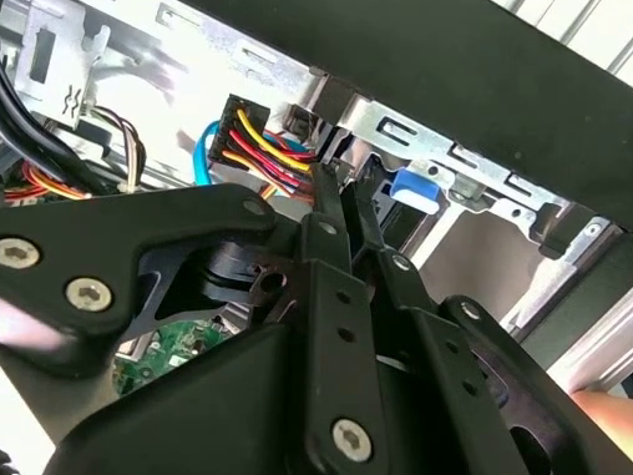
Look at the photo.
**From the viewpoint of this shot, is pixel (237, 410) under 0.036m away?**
no

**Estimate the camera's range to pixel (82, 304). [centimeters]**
6.8cm

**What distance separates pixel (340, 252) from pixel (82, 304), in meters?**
0.060m

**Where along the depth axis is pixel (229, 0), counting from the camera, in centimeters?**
12.4cm

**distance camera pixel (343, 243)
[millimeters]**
118mm

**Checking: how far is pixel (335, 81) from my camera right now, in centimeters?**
13.9cm

